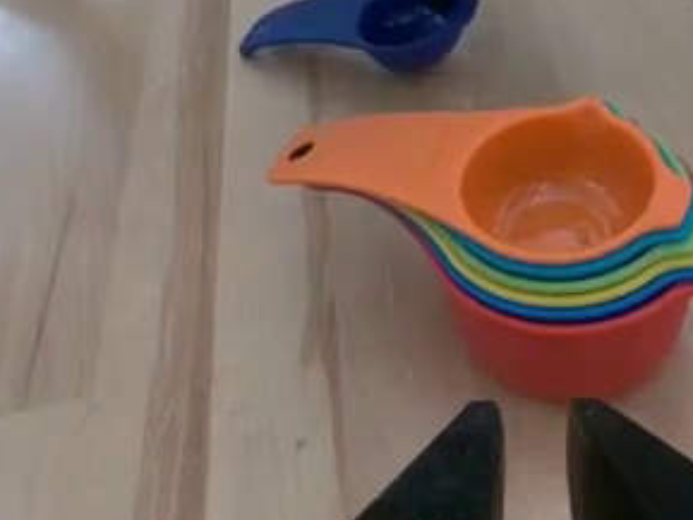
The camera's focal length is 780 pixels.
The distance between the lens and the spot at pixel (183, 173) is 37.0 cm.
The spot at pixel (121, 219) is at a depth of 36.0 cm.
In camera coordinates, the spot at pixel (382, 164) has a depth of 24.3 cm.
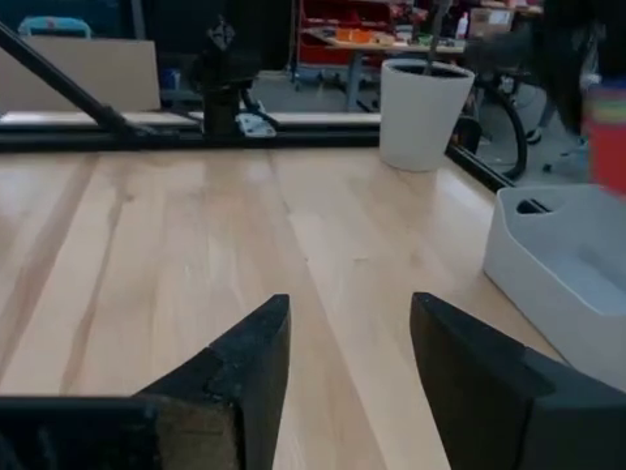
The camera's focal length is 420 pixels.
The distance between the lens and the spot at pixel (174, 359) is 30.5 cm.
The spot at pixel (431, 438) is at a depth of 26.9 cm.
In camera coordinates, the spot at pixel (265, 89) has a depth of 367.5 cm.
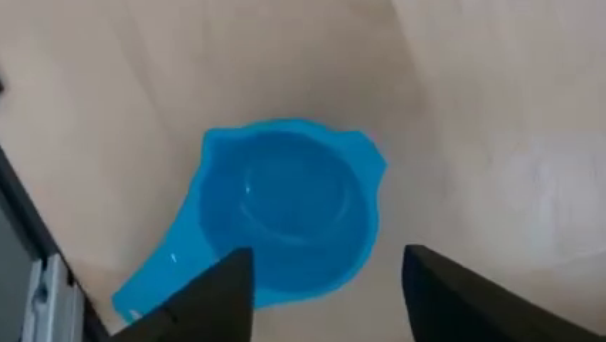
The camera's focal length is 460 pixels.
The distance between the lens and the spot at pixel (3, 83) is 20.6 cm.
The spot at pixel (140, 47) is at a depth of 18.8 cm.
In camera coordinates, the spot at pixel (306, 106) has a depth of 18.4 cm.
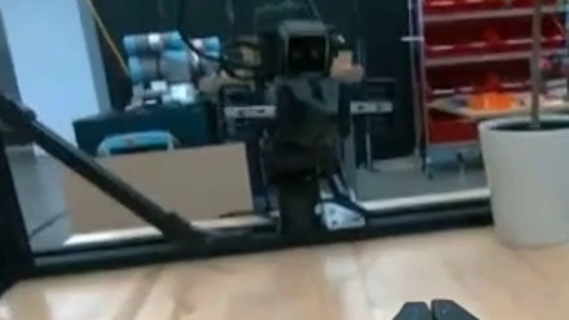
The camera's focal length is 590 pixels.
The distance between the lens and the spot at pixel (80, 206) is 208.7 cm.
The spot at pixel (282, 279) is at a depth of 66.1 cm.
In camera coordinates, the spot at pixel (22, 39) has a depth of 469.1 cm.
